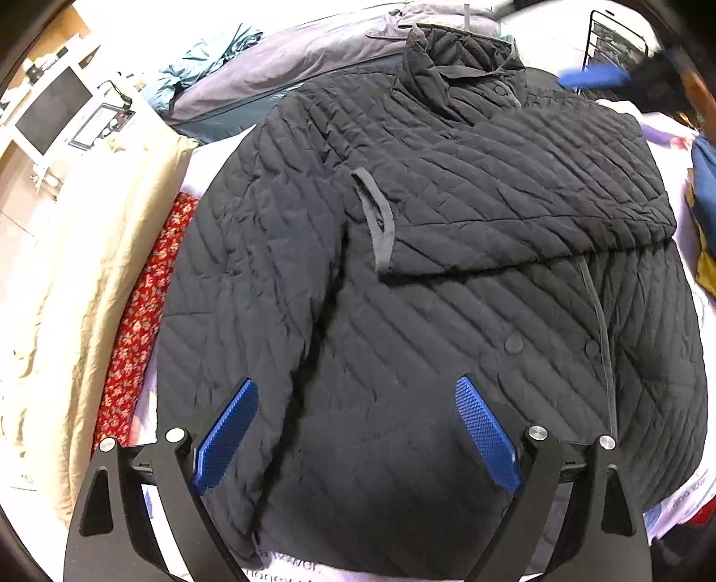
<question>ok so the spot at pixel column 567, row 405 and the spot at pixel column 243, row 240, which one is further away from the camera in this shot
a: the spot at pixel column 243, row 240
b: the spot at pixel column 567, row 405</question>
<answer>a</answer>
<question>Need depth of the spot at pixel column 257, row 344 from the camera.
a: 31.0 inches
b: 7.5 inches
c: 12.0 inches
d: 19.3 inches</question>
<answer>b</answer>
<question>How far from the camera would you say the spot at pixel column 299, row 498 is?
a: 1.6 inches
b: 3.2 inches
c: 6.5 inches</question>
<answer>c</answer>
